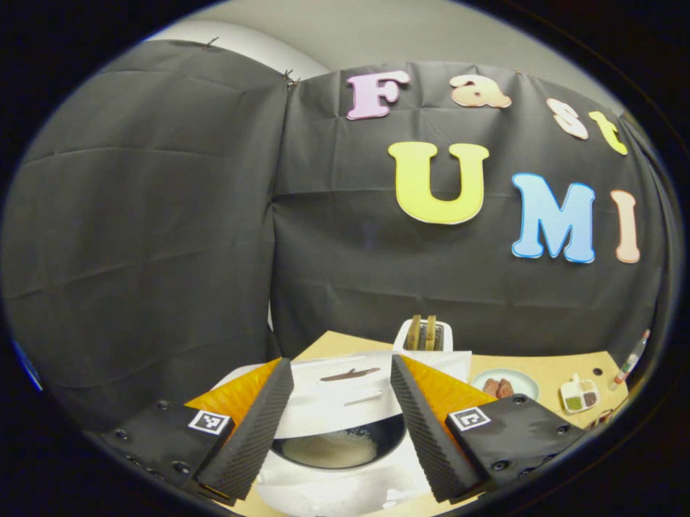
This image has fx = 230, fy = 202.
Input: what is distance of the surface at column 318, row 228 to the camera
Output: 86.9 cm.
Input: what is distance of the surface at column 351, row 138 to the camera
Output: 79.4 cm.
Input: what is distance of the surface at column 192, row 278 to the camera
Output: 67.1 cm.
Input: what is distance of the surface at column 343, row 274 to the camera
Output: 83.4 cm.
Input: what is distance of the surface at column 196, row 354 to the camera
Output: 66.2 cm.
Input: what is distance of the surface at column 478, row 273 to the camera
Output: 63.9 cm.
